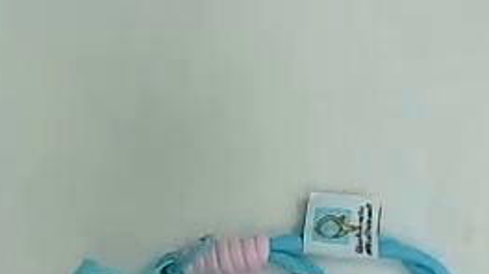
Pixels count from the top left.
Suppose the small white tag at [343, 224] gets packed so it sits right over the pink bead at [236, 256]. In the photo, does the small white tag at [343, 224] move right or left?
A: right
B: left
B
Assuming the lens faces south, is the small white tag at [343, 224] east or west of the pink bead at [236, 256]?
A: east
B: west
B
